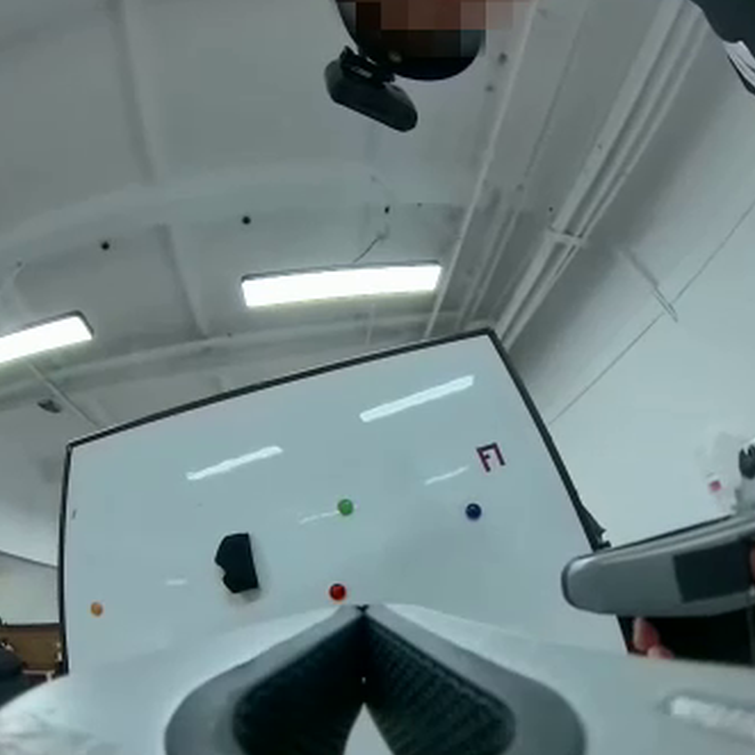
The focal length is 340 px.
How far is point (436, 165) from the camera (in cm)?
211.0
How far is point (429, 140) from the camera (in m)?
1.943
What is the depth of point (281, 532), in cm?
66.6
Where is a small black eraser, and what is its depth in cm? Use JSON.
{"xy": [238, 559], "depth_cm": 61.4}
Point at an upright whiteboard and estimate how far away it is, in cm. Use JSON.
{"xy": [295, 502], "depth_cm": 69.0}
